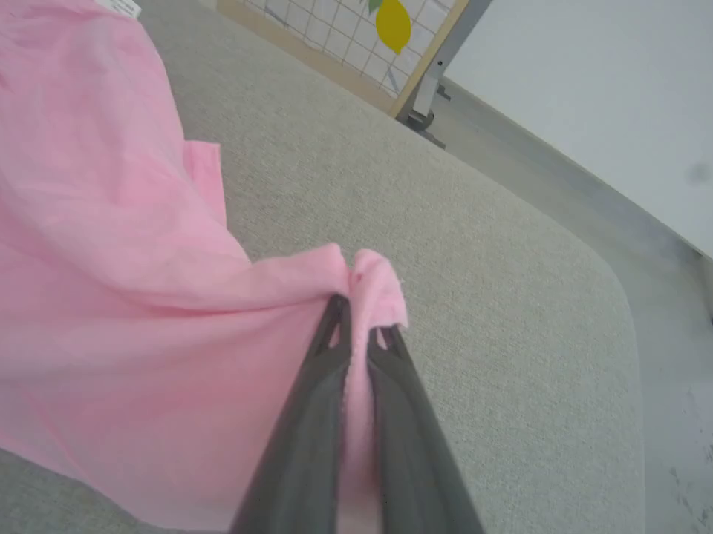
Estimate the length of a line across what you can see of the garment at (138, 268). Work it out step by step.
Physical size ≈ 18.9 cm
Opposite edges: (39, 464), (202, 143)
Size in the image = √((202 − 39)² + (464 − 143)²) = 360 px
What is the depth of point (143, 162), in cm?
17.0
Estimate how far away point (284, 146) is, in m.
0.287
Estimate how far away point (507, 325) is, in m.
0.301
